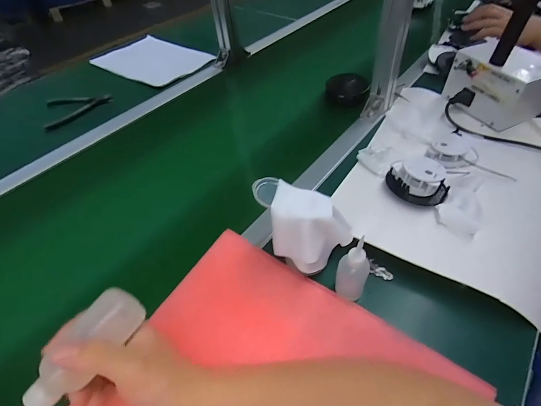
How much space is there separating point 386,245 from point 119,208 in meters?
0.62

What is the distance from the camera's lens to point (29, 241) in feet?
2.12

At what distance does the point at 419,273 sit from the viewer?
0.40 meters

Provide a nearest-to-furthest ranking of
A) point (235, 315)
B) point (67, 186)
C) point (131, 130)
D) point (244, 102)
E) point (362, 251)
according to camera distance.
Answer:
point (362, 251)
point (235, 315)
point (67, 186)
point (131, 130)
point (244, 102)

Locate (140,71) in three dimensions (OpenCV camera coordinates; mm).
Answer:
(-336, -344, 863)

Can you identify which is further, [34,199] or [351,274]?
[34,199]

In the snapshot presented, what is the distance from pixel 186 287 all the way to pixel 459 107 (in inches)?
24.66

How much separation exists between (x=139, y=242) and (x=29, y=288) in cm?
23.3

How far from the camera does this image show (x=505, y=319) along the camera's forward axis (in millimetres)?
347

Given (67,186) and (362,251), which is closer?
(362,251)

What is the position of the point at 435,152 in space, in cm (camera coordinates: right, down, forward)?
(28.6, -8.8, 52.3)

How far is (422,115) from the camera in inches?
25.05

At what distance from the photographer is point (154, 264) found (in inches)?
32.46

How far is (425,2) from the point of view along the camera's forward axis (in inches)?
40.77

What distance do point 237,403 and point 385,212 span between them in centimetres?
32.5

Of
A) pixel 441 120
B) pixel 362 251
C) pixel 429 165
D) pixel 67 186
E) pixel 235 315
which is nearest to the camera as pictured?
pixel 362 251

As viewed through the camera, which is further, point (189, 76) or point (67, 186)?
point (189, 76)

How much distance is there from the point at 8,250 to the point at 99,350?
1.698 ft

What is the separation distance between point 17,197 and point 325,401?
65.5 cm

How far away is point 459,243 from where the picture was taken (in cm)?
42.1

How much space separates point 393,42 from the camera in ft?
1.86

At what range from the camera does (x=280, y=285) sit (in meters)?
0.41

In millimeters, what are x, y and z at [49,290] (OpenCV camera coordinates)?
(-420, 168, 650)
